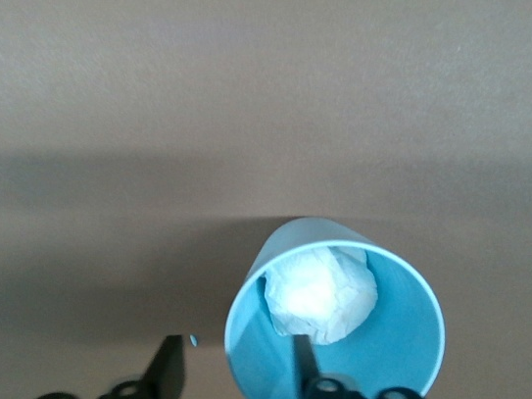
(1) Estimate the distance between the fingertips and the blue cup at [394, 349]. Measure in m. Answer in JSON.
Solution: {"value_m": 0.065}
